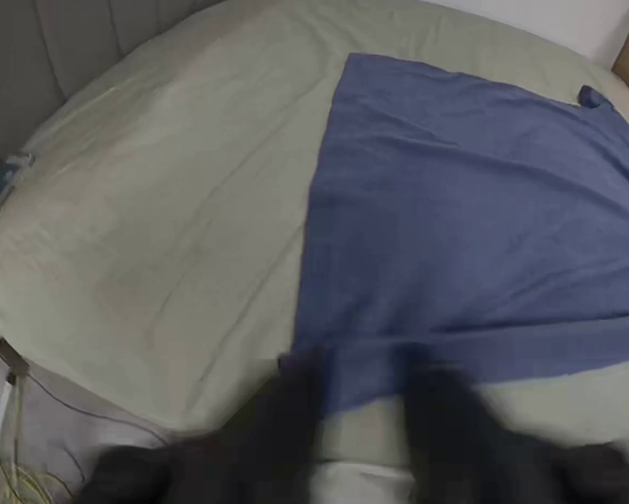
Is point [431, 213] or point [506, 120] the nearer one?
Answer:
That's point [431, 213].
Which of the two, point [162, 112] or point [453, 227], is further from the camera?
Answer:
Point [162, 112] is further.
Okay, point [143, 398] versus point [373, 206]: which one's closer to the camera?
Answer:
That's point [143, 398].
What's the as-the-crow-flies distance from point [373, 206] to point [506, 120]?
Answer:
26.3 cm
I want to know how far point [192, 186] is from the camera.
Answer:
25.8 cm.
